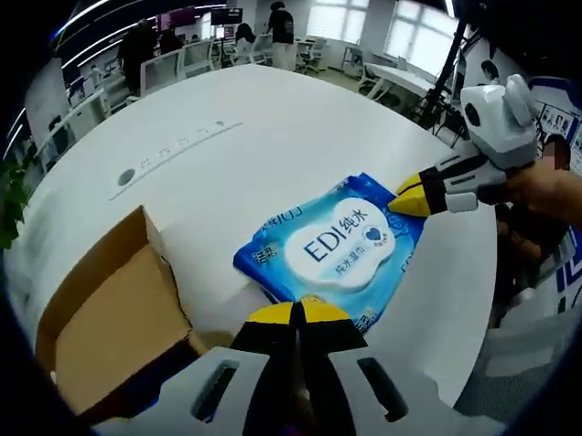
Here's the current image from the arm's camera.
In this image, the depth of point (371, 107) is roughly 46.2 centimeters.
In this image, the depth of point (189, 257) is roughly 18.4 centimeters.
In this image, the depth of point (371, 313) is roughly 12.6 centimeters.
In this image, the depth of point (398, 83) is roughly 128.8 centimeters.
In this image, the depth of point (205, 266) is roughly 18.1 centimeters.
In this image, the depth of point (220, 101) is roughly 40.9 centimeters.
